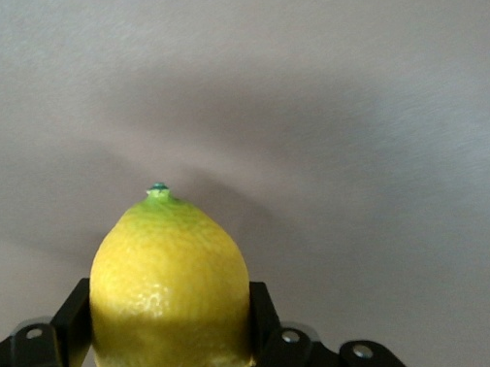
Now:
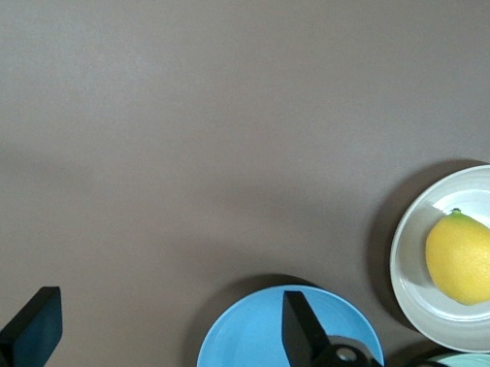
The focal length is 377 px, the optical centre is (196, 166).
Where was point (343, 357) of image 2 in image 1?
on the gripper
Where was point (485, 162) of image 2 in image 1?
out of view
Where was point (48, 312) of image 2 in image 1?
on the gripper
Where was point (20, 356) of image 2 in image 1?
on the gripper
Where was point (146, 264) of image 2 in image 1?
out of view
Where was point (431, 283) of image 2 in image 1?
out of view
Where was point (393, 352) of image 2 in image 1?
out of view
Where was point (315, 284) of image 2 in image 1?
out of view
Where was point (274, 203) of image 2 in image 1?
out of view
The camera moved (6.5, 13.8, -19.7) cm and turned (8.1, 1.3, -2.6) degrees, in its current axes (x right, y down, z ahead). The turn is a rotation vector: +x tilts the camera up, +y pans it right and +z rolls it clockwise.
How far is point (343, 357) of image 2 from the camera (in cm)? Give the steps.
In image 1: it moves with the camera, so can't triangulate
Depth ≈ 10.3 cm
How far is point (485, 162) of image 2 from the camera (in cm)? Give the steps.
In image 1: out of view, so can't triangulate
Depth ≈ 39.2 cm
